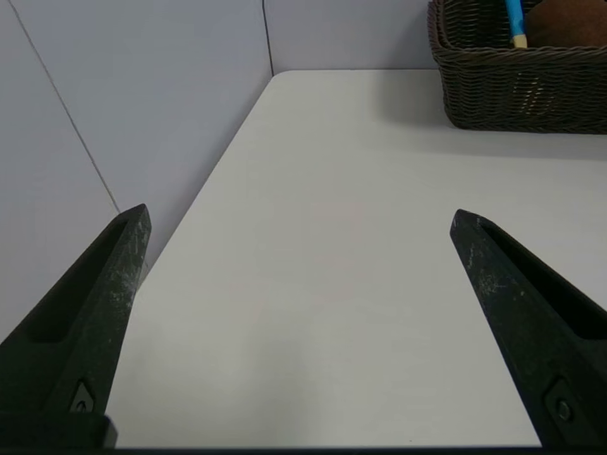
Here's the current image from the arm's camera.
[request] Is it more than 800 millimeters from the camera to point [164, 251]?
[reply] No
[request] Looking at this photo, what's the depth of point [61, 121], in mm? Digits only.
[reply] 260
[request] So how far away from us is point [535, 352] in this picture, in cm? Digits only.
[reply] 8.9
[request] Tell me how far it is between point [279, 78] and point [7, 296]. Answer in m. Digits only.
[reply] 0.496
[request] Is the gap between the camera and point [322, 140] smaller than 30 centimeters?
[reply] No
